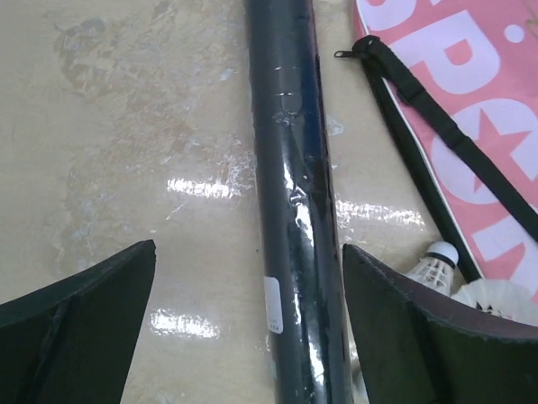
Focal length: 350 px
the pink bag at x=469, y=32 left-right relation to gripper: Right.
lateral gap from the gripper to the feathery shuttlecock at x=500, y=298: Right by 0.19m.
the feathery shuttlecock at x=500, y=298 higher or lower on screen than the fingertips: Lower.
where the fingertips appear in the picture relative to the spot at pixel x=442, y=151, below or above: Below.
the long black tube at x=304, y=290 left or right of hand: Right.
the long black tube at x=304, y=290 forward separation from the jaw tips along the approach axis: 0.04m.
